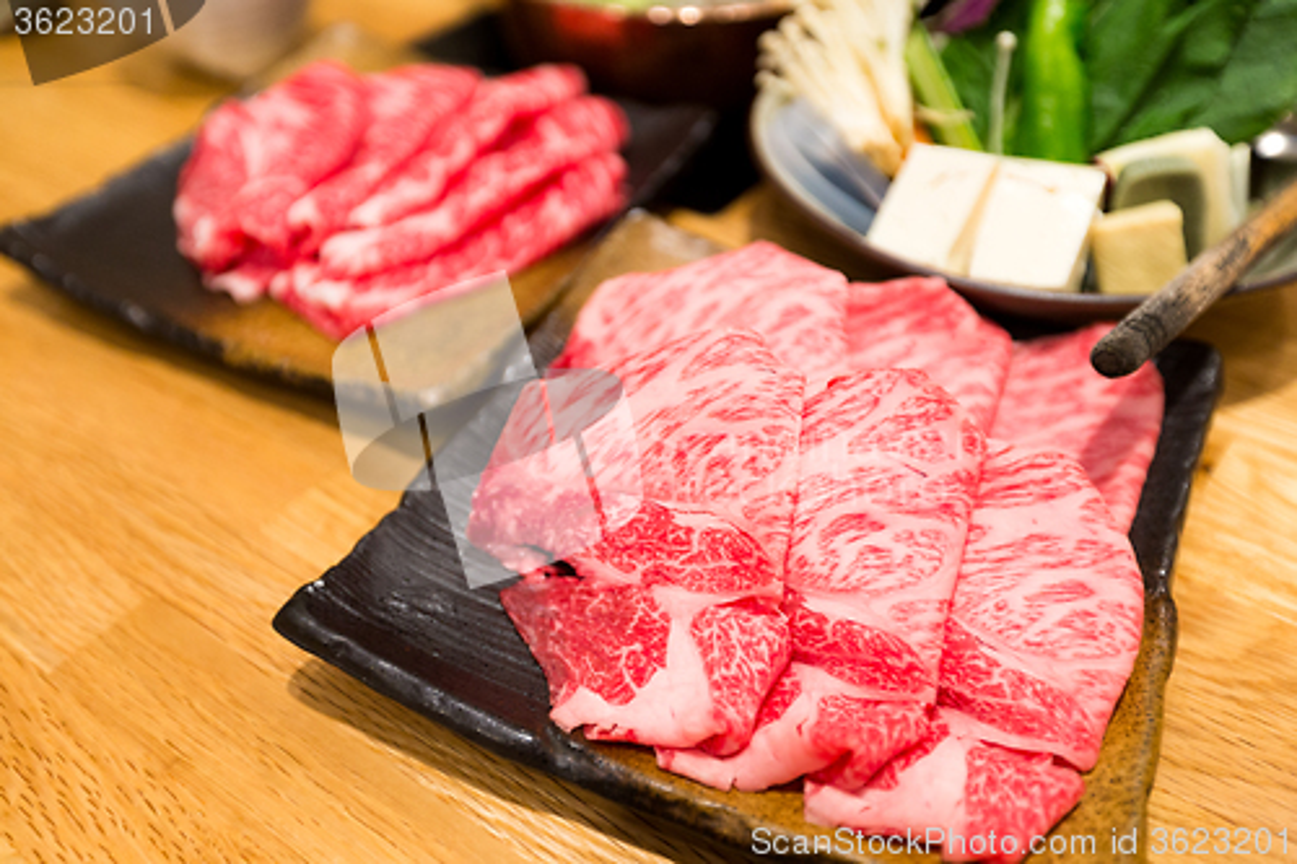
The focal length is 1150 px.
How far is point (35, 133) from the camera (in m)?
0.564
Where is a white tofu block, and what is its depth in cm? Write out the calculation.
Pixel: (1036, 224)
Endpoints: (999, 284), (1075, 167)
Size in the image = sqrt((1075 - 999)**2 + (284 - 167)**2) = 140 px
Actual size ~ 4.6 cm
Distance from the camera = focal length * actual size / size in the image = 1150 * 4.6 / 140 = 37.8 cm
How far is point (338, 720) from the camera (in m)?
0.315
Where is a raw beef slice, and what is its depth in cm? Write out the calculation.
Pixel: (862, 585)
Endpoints: (810, 771), (919, 372)
Size in the image = sqrt((919 - 810)**2 + (771 - 372)**2) = 414 px
Actual size ~ 10.2 cm
Distance from the camera = focal length * actual size / size in the image = 1150 * 10.2 / 414 = 28.3 cm
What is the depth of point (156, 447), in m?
0.395
